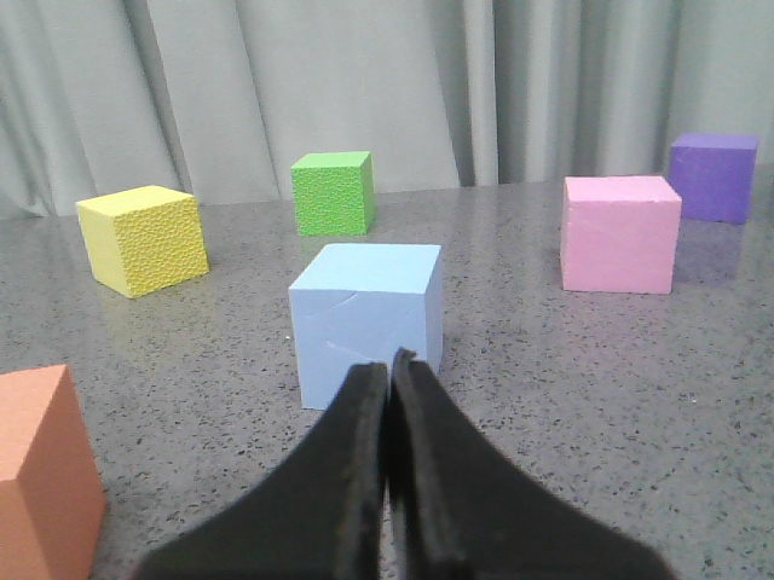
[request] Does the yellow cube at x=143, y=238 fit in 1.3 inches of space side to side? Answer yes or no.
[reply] no
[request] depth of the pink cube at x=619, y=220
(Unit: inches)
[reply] 14.0
